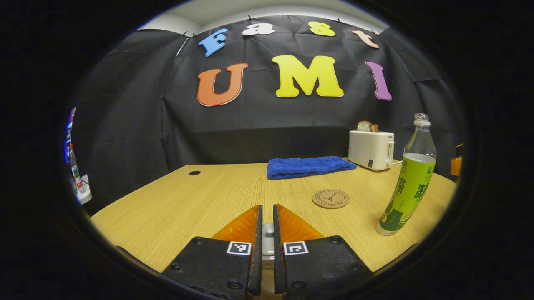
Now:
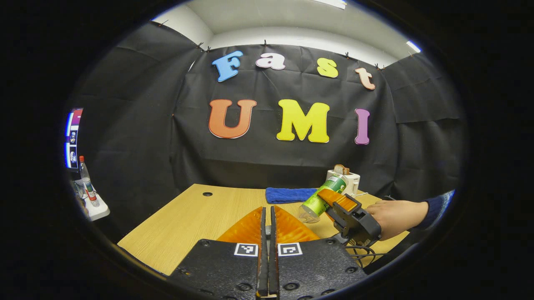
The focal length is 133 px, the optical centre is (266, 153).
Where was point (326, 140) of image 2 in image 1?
[340, 93]
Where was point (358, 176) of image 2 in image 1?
[391, 134]
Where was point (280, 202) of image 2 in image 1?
[285, 176]
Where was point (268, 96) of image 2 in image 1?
[260, 57]
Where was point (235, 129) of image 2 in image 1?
[226, 93]
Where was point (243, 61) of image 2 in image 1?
[229, 35]
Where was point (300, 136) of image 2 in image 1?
[306, 90]
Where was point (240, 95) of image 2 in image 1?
[229, 62]
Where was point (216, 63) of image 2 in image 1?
[202, 43]
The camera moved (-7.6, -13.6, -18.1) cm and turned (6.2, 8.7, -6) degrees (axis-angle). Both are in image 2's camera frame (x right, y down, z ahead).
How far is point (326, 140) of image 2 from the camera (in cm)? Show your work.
In image 1: (340, 93)
Lens distortion: too large to triangulate
Depth ≈ 77.6 cm
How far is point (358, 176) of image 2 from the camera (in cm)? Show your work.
In image 1: (391, 134)
Lens distortion: too large to triangulate
Depth ≈ 55.4 cm
